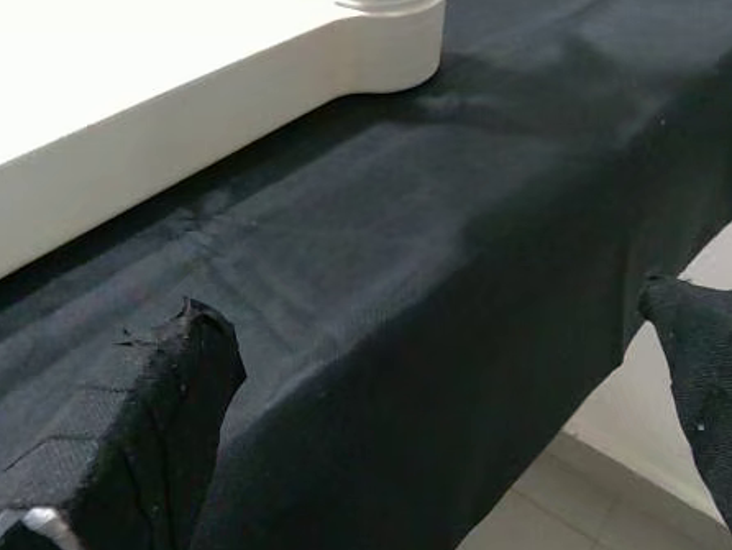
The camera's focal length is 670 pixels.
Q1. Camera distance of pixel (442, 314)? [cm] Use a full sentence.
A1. The distance between the lens and pixel (442, 314) is 21.3cm.

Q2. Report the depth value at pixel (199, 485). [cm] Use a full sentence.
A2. The distance from the camera to pixel (199, 485) is 9.0cm.

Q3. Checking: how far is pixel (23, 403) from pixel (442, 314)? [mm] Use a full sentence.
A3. distance from pixel (23, 403) to pixel (442, 314) is roughly 120mm

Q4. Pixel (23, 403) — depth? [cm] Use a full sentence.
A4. The distance from the camera to pixel (23, 403) is 18.0cm.

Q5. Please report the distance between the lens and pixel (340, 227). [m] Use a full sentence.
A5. Relative to the camera, pixel (340, 227) sits at a depth of 0.229m.

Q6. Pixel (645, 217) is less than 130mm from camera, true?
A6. No

